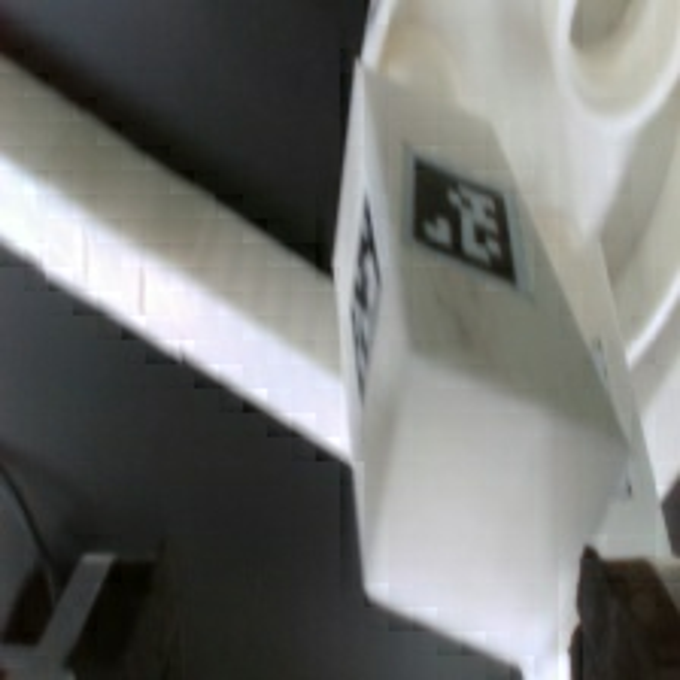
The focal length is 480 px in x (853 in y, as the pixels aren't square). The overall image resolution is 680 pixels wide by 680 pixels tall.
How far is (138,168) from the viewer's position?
18.4cm

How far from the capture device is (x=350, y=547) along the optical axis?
0.843 ft

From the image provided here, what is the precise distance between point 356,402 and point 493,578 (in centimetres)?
3.8

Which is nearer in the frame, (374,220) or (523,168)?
(374,220)

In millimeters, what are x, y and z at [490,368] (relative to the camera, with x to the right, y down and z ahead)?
(26, 4, 87)

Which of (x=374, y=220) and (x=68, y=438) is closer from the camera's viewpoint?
(x=374, y=220)

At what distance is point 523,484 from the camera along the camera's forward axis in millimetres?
91

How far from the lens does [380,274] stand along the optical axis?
0.101 m

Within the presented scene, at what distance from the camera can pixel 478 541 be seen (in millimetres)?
97

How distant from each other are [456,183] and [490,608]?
0.055m

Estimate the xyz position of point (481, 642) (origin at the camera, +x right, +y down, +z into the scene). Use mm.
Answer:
(30, 38, 107)

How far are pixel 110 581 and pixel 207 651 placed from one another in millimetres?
253

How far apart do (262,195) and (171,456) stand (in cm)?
10.6

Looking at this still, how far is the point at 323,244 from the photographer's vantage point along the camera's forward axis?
0.639 ft

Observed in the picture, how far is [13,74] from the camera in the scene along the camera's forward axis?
18.1cm

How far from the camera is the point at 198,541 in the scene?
0.270 m

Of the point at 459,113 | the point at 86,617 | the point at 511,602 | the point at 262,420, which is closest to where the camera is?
the point at 86,617

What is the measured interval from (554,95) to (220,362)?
0.415ft

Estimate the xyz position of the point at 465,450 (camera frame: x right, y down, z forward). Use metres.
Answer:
(0.023, 0.012, 0.090)

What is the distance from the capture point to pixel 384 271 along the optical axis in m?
0.098

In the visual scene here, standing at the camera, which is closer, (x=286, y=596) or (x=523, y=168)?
(x=523, y=168)

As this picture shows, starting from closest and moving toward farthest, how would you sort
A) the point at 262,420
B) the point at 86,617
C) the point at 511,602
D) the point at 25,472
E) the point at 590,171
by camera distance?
the point at 86,617 < the point at 511,602 < the point at 590,171 < the point at 262,420 < the point at 25,472

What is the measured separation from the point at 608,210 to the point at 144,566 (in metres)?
0.156
